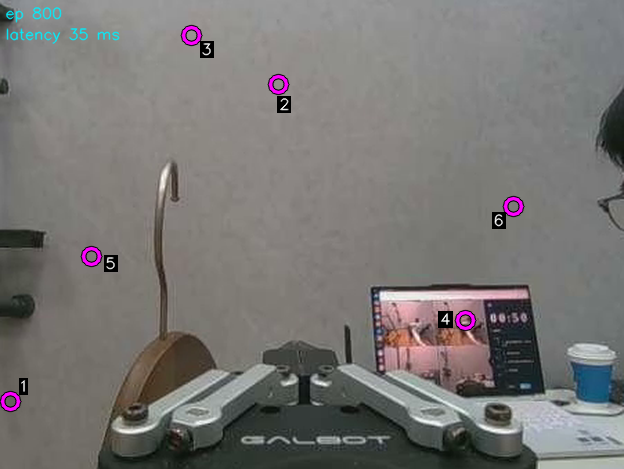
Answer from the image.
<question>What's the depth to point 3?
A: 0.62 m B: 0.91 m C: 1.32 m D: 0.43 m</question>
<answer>C: 1.32 m</answer>
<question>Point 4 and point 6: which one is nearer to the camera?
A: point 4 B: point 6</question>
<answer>A: point 4</answer>
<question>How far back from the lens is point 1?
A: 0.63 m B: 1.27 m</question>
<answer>B: 1.27 m</answer>
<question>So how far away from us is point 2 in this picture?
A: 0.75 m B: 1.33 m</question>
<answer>B: 1.33 m</answer>
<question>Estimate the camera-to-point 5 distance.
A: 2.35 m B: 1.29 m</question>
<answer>B: 1.29 m</answer>
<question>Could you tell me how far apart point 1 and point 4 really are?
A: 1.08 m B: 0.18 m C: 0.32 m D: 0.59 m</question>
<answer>A: 1.08 m</answer>
